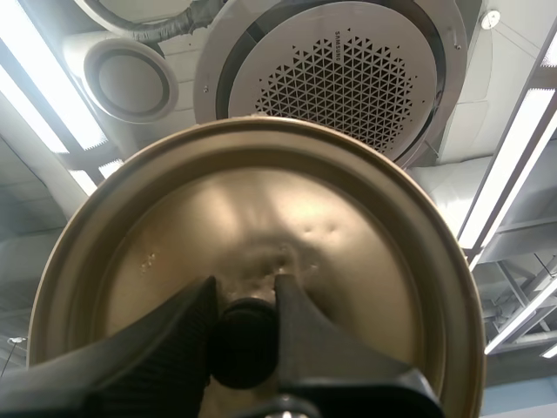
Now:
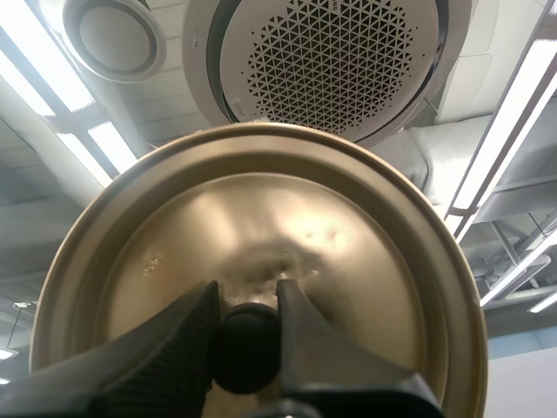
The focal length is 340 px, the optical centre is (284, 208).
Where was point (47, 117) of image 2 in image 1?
[60, 155]
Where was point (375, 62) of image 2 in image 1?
[377, 107]
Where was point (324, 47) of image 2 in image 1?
[328, 93]
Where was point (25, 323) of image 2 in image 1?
[18, 359]
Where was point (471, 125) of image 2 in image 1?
[472, 165]
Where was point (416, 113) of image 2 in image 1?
[418, 155]
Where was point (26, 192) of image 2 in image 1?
[32, 225]
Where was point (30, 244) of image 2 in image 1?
[32, 277]
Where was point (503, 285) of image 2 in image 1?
[512, 327]
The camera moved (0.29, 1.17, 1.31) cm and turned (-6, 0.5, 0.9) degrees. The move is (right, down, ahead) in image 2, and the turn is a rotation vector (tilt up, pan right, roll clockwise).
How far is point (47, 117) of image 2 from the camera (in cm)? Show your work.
In image 1: (60, 155)
Lens distortion: small
Without the rotation = (60, 155) rotated by (6, -0.5, -0.9) degrees = (50, 121)
Disparity in y = 121 - 117 = 4 px, too small to triangulate
Depth by eye: about 122.4 cm
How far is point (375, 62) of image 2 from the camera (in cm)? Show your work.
In image 1: (377, 107)
Lens distortion: small
Without the rotation = (377, 107) rotated by (6, -0.5, -0.9) degrees = (375, 66)
Disparity in y = 66 - 62 = 4 px, too small to triangulate
Depth by eye: about 115.9 cm
